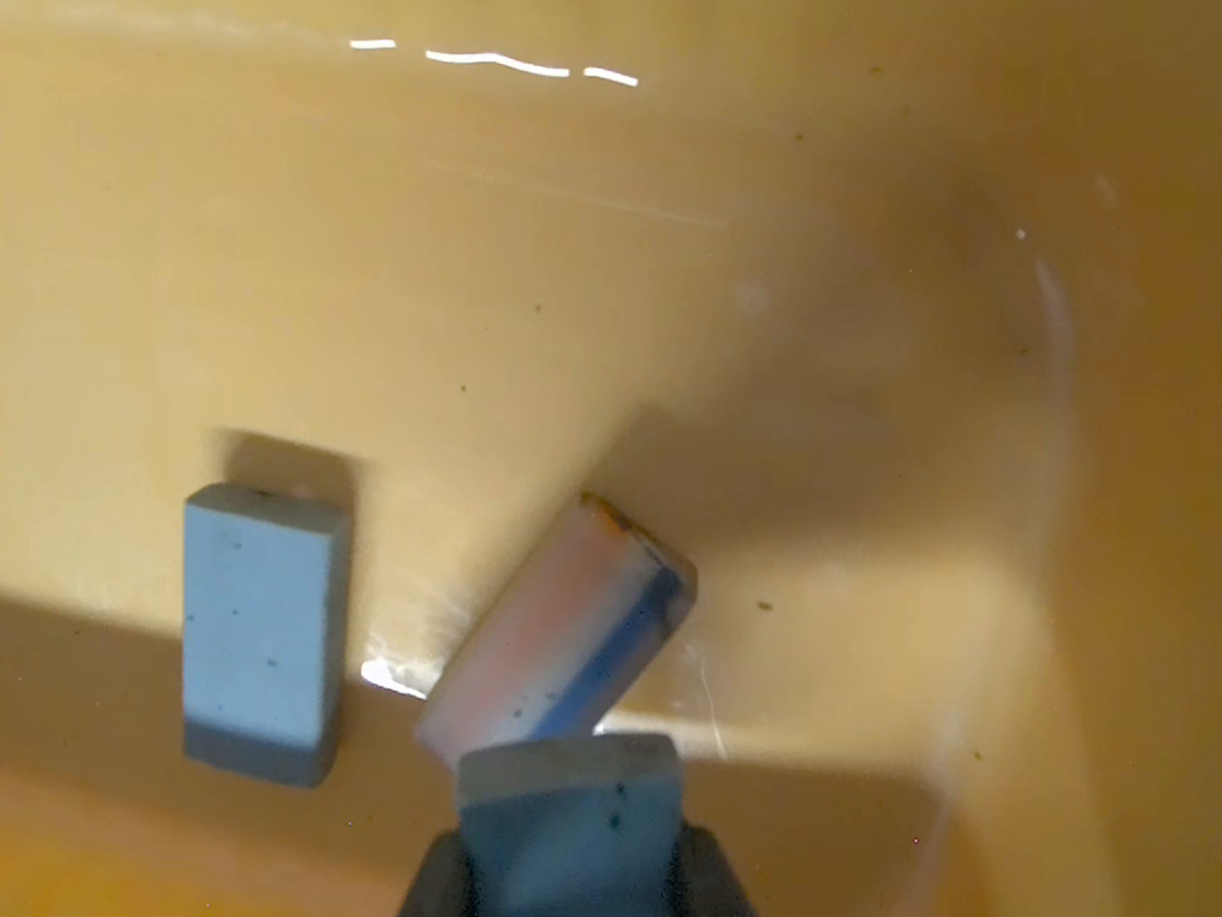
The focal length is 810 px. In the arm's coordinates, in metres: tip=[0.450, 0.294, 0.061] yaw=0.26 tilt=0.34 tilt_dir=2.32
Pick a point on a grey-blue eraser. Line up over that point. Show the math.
Grey-blue eraser: pixel (569, 901)
Where the gripper would land: (555, 860)
Gap right in the picture ≈ 0.003 m
Gap up in the picture ≈ 0.004 m
Picture right, in the arm's axes = (cos(yaw), sin(yaw)) = (cos(0.26), sin(0.26)) = (0.966, 0.257)
Picture up, in the arm's axes = (-sin(yaw), cos(yaw)) = (-0.257, 0.966)
Move = gap right * picture right + gap up * picture up = 0.003 * (0.966, 0.257) + 0.004 * (-0.257, 0.966) = (0.002, 0.005) m
New position = tip + move = (0.450, 0.294) + (0.002, 0.005) = (0.452, 0.299) m
Length of the move = sqrt(0.002^2 + 0.005^2) = 0.005 m
Lined up before the move (within 0.02 m)? 0.005 < 0.02, so yes
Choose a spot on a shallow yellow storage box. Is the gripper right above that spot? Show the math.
Shallow yellow storage box: pixel (136, 217)
Where the gripper would land: (555, 860)
Gap right in the picture ≈ -0.074 m
Gap up in the picture ≈ 0.070 m
Picture right, in the arm's axes = (cos(yaw), sin(yaw)) = (cos(0.26), sin(0.26)) = (0.966, 0.257)
Picture up, in the arm's axes = (-sin(yaw), cos(yaw)) = (-0.257, 0.966)
Move = gap right * picture right + gap up * picture up = -0.074 * (0.966, 0.257) + 0.070 * (-0.257, 0.966) = (-0.089, 0.049) m
New position = tip + move = (0.450, 0.294) + (-0.089, 0.049) = (0.361, 0.343) m
Length of the move = sqrt((-0.089)^2 + 0.049^2) = 0.102 m
Lined up (within 0.02 m)? 0.102 >= 0.02, so no
